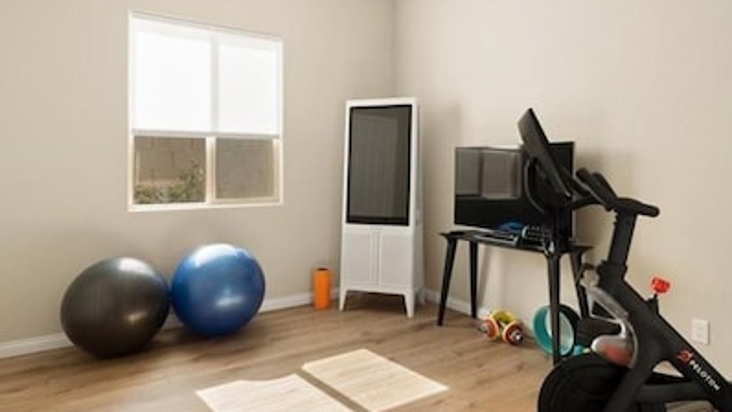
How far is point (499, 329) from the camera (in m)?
3.500
